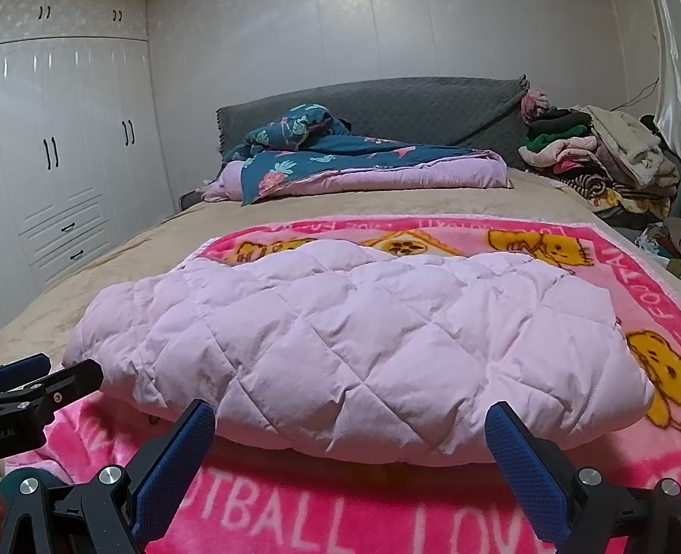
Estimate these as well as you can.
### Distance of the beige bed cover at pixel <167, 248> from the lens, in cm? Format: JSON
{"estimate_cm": 101}

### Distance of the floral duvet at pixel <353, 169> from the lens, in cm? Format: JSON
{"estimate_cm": 140}

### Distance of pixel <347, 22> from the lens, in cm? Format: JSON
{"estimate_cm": 188}

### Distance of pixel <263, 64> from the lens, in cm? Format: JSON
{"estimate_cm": 212}

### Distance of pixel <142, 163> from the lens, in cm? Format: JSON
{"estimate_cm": 237}

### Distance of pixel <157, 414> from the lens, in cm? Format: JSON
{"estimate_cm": 26}

